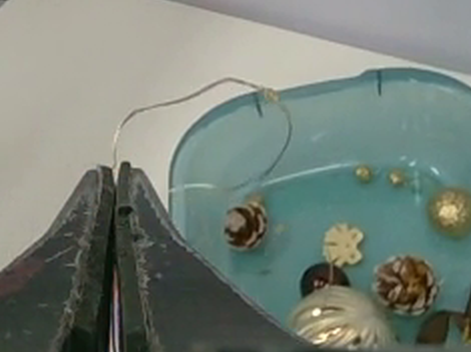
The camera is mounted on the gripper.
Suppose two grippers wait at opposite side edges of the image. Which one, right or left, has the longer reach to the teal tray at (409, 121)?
Left
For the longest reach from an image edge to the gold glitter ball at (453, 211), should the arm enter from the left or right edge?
Left
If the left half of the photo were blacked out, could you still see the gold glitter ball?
Yes
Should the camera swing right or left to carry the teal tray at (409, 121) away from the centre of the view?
Left
